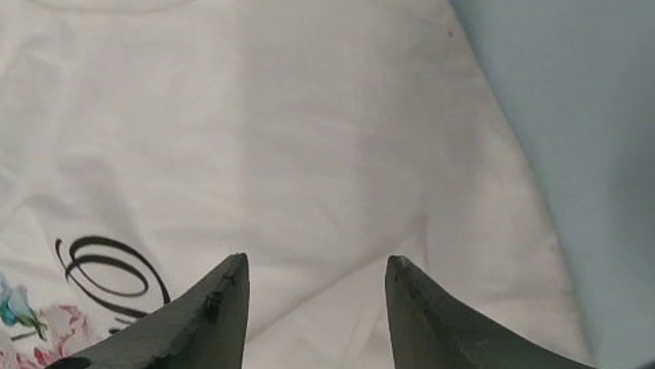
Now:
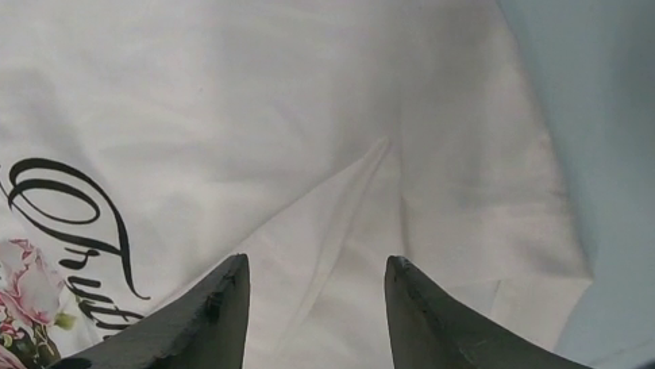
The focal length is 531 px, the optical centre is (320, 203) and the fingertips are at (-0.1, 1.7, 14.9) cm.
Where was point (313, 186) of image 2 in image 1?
[346, 274]
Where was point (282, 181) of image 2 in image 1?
[319, 268]
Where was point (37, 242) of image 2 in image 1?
[86, 310]
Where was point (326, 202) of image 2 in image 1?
[358, 288]
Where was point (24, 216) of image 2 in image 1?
[79, 287]
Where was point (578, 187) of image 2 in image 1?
[584, 289]
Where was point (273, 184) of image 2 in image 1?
[310, 270]
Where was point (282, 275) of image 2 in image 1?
[315, 353]
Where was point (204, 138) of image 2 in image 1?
[249, 226]
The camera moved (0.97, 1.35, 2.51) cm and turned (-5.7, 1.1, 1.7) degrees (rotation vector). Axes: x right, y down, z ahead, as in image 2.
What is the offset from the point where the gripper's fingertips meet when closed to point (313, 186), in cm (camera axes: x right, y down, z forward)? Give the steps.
Same point in image 1: (346, 274)
Lens distortion: small
Without the rotation = (346, 274) rotated by (5.7, -1.1, -1.7) degrees = (337, 220)
Parallax in y = 220 - 186 = 34 px
Pixels from centre = 220 - 203 = 17 px
Depth = (focal length * move down - pixels from centre * move ahead) / parallax = (531 * 1.35 - 17 * 2.51) / 34 = (716.85 - 42.67) / 34 = 674.18 / 34 = 19.8 cm
Right of the camera = (x - centre x) * depth / focal length = (313 - 320) * 19.8 / 531 = -0.3 cm
Down from the camera = (y - centre y) * depth / focal length = (186 - 203) * 19.8 / 531 = -0.6 cm
Offset = (right, down, depth) - fingertips = (-0.3, -0.6, 19.8) - (-0.1, 1.7, 14.9) = (-0.2, -2.3, 4.9) cm
Is that point where the fingertips would close? no
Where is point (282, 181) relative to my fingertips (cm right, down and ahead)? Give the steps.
Same point in image 1: (319, 268)
Lens distortion: small
Without the rotation = (319, 268) rotated by (5.7, -1.1, -1.7) degrees = (310, 215)
Parallax in y = 215 - 181 = 34 px
Pixels from centre = 215 - 203 = 12 px
Depth = (focal length * move down - pixels from centre * move ahead) / parallax = (531 * 1.35 - 12 * 2.51) / 34 = (716.85 - 30.12) / 34 = 686.73 / 34 = 20.2 cm
Right of the camera = (x - centre x) * depth / focal length = (282 - 320) * 20.2 / 531 = -1.4 cm
Down from the camera = (y - centre y) * depth / focal length = (181 - 203) * 20.2 / 531 = -0.8 cm
Offset = (right, down, depth) - fingertips = (-1.4, -0.8, 20.2) - (-0.1, 1.7, 14.9) = (-1.3, -2.5, 5.3) cm
Is that point where the fingertips would close? no
